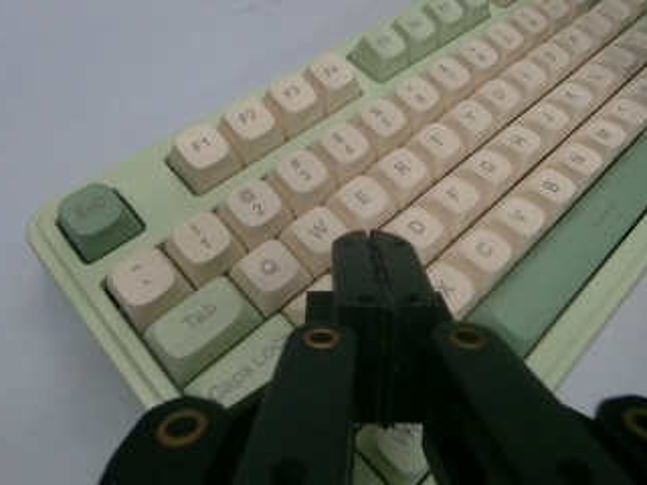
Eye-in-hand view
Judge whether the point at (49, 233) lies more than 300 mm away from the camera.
No.
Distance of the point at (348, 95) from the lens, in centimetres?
16.3 cm.
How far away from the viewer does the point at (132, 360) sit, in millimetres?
114 mm.
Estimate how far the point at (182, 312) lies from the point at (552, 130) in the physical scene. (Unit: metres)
0.143 m.
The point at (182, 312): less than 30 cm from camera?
Yes.
